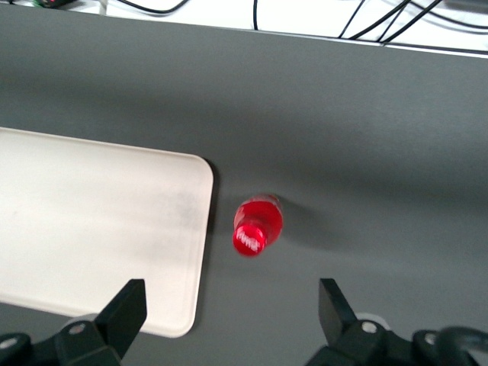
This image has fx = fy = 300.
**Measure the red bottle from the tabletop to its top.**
17.5 cm

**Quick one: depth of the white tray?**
43.2 cm

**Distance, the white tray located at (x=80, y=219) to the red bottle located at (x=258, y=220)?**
31.6 cm

